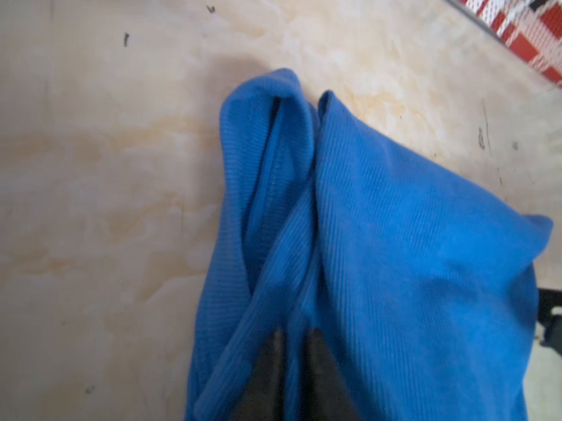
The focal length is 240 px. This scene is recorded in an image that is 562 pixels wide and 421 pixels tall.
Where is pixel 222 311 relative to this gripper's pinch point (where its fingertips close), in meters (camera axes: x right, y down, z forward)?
(-0.027, -0.013, 0.001)

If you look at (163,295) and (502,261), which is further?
(502,261)

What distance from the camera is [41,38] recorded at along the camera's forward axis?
97 mm

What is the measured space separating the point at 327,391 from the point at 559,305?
188mm

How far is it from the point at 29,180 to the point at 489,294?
0.222 m

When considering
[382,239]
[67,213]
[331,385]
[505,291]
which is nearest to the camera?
[331,385]

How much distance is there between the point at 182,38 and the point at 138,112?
0.044m

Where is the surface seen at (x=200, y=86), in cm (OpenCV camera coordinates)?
(-4.0, -5.8, 12.0)

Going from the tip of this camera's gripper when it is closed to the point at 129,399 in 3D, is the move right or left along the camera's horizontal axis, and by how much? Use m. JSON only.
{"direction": "left", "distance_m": 0.059}

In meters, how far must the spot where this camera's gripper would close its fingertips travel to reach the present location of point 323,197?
0.057

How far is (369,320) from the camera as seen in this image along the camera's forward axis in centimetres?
9.4

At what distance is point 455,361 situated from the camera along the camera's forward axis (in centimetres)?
10.8

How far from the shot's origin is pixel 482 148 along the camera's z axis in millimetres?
227

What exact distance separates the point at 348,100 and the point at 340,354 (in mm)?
143

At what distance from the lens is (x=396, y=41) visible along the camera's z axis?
197 mm

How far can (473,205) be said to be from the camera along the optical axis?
0.129m

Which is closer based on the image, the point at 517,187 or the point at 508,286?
the point at 508,286

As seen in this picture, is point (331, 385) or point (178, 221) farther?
point (178, 221)

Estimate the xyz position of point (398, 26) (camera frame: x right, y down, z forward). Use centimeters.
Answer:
(10.4, -15.2, 20.2)

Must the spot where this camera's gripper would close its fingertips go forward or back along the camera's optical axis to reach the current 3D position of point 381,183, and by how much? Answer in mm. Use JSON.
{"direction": "forward", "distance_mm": 21}

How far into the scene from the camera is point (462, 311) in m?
0.119

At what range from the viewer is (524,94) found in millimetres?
301

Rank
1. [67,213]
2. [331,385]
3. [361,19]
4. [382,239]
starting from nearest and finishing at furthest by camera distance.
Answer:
[331,385], [67,213], [382,239], [361,19]

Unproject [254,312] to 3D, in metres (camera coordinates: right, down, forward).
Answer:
(-0.009, 0.036, 0.090)

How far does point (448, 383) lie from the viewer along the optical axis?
10.2 centimetres

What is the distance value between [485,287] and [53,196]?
0.696 feet

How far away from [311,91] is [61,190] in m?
0.131
